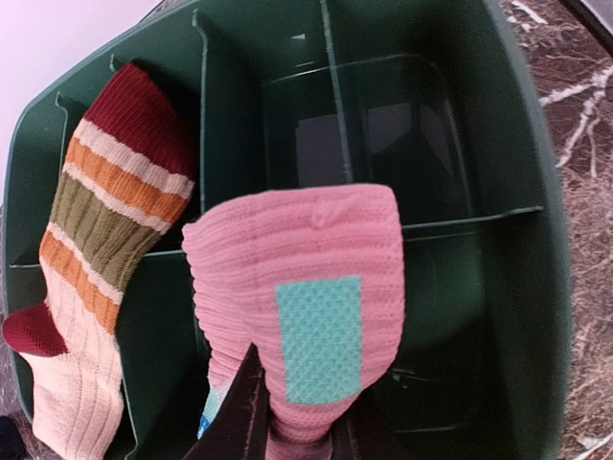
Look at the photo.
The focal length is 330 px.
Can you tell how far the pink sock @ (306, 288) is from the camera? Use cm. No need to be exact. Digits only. 6
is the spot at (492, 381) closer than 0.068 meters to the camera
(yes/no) no
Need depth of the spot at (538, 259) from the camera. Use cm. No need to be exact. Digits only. 8
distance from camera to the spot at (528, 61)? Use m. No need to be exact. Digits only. 0.15
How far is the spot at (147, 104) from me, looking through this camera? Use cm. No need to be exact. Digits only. 16
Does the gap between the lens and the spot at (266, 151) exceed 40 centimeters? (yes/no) no
